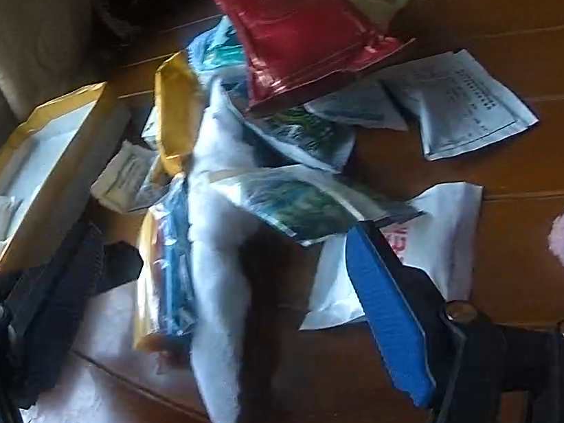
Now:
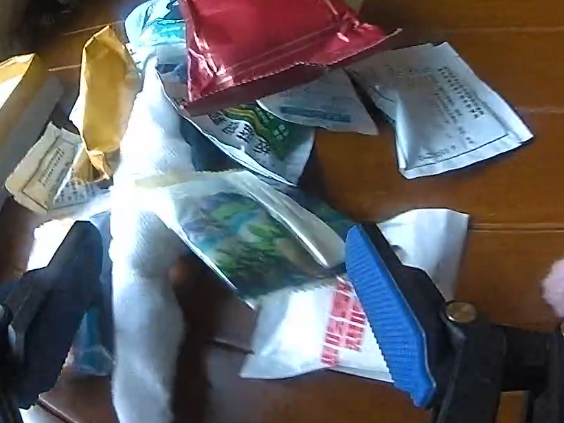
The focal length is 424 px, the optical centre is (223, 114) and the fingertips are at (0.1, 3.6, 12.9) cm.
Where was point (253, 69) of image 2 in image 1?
[300, 79]
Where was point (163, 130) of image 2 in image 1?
[229, 134]
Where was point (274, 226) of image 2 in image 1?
[324, 197]
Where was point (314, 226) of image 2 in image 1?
[356, 198]
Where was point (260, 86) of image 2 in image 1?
[305, 92]
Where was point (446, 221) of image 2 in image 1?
[464, 192]
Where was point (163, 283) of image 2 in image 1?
[233, 254]
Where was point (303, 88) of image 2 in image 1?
[341, 93]
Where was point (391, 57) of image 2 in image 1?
[418, 65]
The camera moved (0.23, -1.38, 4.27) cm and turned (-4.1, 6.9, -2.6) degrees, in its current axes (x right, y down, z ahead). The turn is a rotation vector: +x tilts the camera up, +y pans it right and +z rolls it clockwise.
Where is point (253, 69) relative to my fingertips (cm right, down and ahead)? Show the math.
Same point in image 1: (300, 79)
Lens distortion: small
Without the rotation = (300, 79) rotated by (4.1, -6.9, 2.6) degrees = (251, 51)
Disparity in y = 51 - 69 = -18 px
Pixels from centre = 51 - 114 = -63 px
Depth = (focal length · move down - pixels from centre · move ahead) / disparity = (424 · (-1.38) - (-63) · 4.27) / (-18) = (-585.12 - (-269.01)) / (-18) = -316.11 / (-18) = 17.6 cm
Right of the camera = (x - centre x) · depth / focal length = (253 - 223) · 17.6 / 424 = 1.2 cm
Down from the camera = (y - centre y) · depth / focal length = (69 - 114) · 17.6 / 424 = -1.9 cm
From the fingertips = (right, down, depth) - fingertips = (1.2, -1.9, 17.6) - (0.1, 3.6, 12.9) = (1.1, -5.5, 4.7) cm
Between the fingers? no
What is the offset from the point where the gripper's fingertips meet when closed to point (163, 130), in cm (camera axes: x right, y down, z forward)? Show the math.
Same point in image 1: (229, 134)
Lens distortion: small
Without the rotation = (229, 134) rotated by (4.1, -6.9, 2.6) degrees = (178, 103)
Disparity in y = 103 - 130 = -27 px
Pixels from centre = 103 - 114 = -11 px
Depth = (focal length · move down - pixels from centre · move ahead) / disparity = (424 · (-1.38) - (-11) · 4.27) / (-27) = (-585.12 - (-46.97)) / (-27) = -538.15 / (-27) = 19.9 cm
Right of the camera = (x - centre x) · depth / focal length = (163 - 223) · 19.9 / 424 = -2.8 cm
Down from the camera = (y - centre y) · depth / focal length = (130 - 114) · 19.9 / 424 = 0.8 cm
From the fingertips = (right, down, depth) - fingertips = (-2.8, 0.8, 19.9) - (0.1, 3.6, 12.9) = (-2.9, -2.8, 7.0) cm
Between the fingers? no
